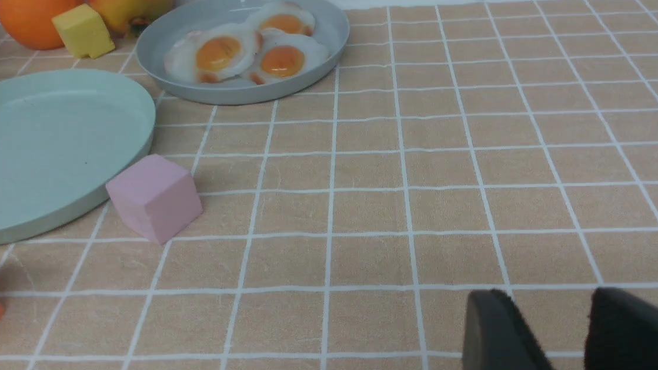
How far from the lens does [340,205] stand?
0.337 meters

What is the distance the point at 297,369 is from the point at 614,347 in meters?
0.180

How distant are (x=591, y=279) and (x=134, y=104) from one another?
0.343 metres

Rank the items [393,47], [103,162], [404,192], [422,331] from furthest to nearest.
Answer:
1. [393,47]
2. [103,162]
3. [404,192]
4. [422,331]

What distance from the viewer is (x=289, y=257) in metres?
0.307

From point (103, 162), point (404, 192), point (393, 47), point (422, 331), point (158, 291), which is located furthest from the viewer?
point (393, 47)

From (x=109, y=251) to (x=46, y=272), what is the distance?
36 mm

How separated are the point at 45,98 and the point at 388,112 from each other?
283 mm

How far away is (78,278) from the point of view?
1.002 ft

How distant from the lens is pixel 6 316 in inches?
11.36

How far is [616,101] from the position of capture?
40.3 centimetres

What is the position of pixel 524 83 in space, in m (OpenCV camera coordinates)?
(0.157, -0.082, 0.430)

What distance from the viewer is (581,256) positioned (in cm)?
29.3

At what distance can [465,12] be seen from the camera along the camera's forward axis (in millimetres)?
535

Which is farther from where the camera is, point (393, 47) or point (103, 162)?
point (393, 47)

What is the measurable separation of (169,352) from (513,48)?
1.241 feet

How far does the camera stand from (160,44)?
0.500 metres

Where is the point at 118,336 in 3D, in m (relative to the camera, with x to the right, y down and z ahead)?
(-0.108, 0.078, 0.274)

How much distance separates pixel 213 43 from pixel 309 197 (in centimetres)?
20.5

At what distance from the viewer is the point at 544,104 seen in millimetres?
406

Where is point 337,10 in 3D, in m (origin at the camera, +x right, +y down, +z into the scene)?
(0.008, -0.165, 0.512)

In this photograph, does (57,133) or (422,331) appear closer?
(422,331)

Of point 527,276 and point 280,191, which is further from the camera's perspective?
point 280,191
